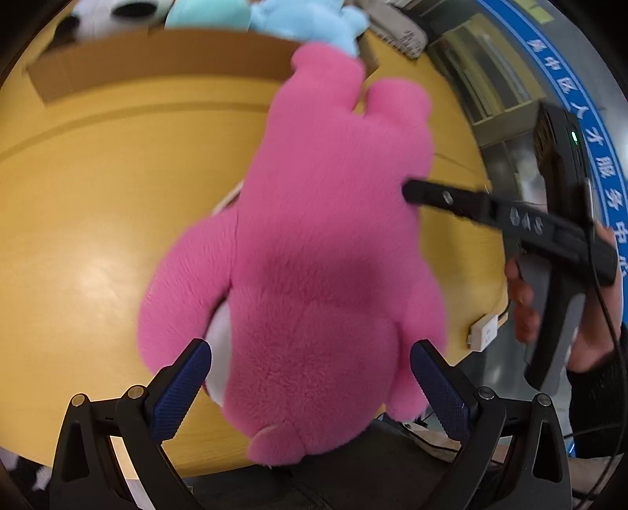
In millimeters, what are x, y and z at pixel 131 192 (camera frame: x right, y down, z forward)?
(-168, -72, 173)

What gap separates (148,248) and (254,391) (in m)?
0.152

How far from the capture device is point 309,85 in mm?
168

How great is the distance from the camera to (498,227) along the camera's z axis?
0.365ft

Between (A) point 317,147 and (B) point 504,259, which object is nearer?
(A) point 317,147

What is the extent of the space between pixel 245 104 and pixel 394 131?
0.572ft

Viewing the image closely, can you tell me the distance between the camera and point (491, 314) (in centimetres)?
39.9

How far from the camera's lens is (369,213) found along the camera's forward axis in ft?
0.516

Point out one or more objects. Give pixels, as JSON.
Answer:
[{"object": "yellow table", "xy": [98, 204]}]

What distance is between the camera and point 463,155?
17.97 inches

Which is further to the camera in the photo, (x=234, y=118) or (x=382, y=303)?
(x=234, y=118)

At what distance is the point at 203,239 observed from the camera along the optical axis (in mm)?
163

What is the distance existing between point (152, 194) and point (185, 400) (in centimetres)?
18.8

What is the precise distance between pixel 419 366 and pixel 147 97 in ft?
1.129

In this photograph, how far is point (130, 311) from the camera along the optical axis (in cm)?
16.8

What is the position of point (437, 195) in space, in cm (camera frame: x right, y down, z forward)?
(9.1, -5.4, 15.2)

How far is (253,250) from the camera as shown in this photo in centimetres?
15.9

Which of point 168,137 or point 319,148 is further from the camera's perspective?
point 168,137
